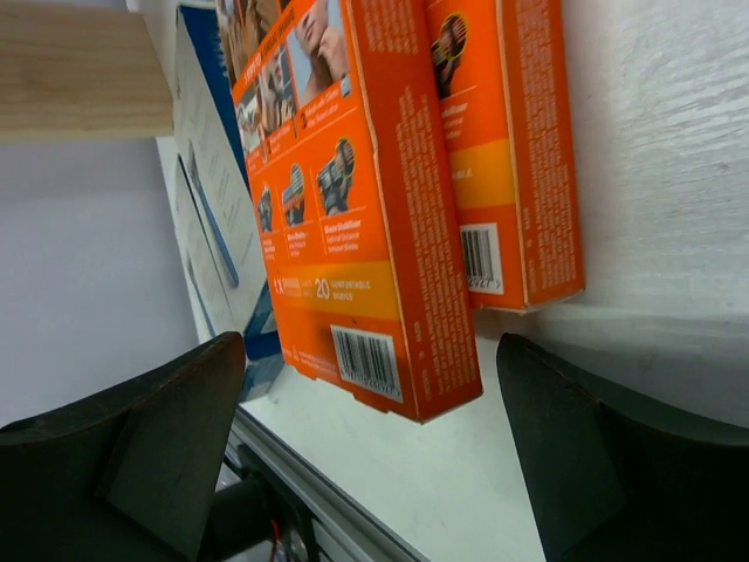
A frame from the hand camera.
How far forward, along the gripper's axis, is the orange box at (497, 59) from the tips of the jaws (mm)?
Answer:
24 millimetres forward.
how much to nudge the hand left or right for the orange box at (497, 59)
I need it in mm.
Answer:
Just about 32 millimetres right.
